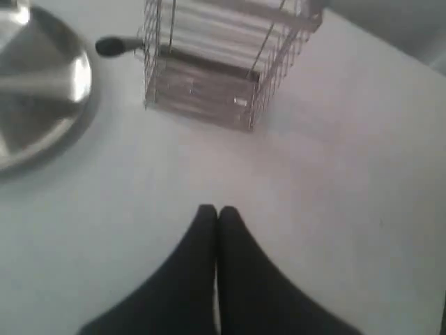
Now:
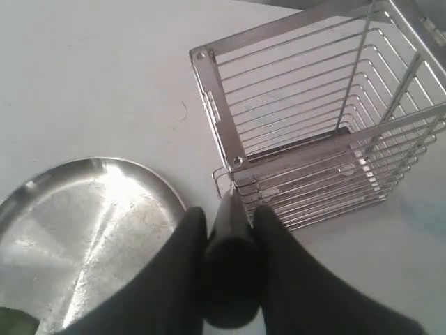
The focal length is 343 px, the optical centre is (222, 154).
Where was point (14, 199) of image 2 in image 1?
out of view
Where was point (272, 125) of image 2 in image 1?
[197, 40]
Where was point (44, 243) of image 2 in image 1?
out of view
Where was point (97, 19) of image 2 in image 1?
out of view
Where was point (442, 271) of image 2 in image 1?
[294, 162]
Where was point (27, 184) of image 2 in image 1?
out of view
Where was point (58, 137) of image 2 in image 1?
out of view
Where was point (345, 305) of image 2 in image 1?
on the gripper
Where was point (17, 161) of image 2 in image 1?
out of view
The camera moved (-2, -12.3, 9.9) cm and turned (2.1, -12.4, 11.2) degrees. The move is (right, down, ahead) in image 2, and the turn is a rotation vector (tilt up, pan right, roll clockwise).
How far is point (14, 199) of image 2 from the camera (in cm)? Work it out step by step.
Match in image 1: out of view, so can't triangulate
Depth by eye ≈ 39.9 cm
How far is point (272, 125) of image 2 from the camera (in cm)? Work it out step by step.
Match in image 1: (197, 40)
Lens distortion: small
Corrected for the turn = (197, 40) rotated by (-2.1, 12.4, -11.2) degrees = (251, 53)
Shift in y = 53 − 125 = -72 px
Pixels from centre = 53 − 154 = -101 px
Depth = (focal length × move down − pixels from centre × move ahead) ÷ shift = (343 × (-12.3) − (-101) × 9.9) ÷ (-72) = (-4218.9 − (-999.9)) ÷ (-72) = -3219 ÷ (-72) = 44.7 cm
